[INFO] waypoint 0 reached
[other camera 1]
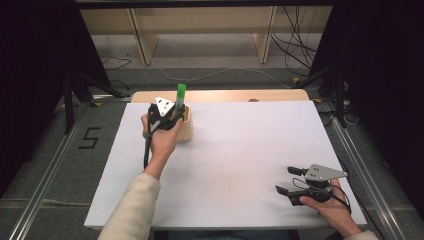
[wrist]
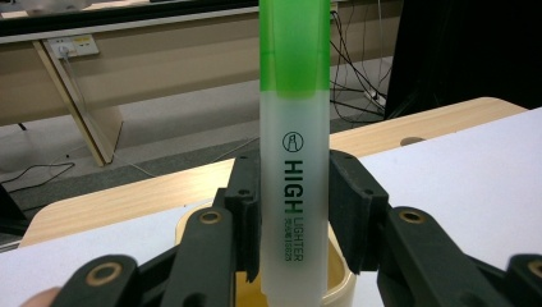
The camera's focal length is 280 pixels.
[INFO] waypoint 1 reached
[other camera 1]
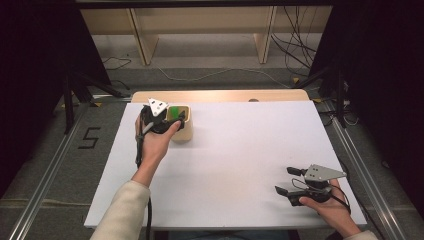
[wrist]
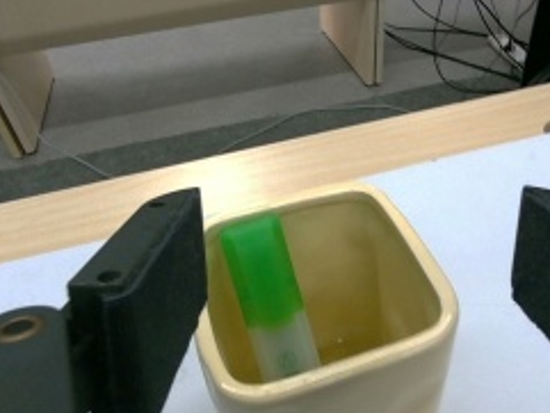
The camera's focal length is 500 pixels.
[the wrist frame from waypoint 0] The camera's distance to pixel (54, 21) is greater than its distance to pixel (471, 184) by 71.1 cm.
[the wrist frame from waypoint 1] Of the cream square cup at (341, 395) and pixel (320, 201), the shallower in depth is the cream square cup at (341, 395).
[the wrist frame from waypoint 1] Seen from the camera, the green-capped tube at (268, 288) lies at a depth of 18.5 cm.
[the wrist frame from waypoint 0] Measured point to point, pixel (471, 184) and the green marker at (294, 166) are 35.2 cm apart.
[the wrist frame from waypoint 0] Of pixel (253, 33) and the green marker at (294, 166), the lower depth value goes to the green marker at (294, 166).
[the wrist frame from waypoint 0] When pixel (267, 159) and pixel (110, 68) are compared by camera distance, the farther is pixel (110, 68).
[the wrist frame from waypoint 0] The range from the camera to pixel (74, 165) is 156.0 cm.
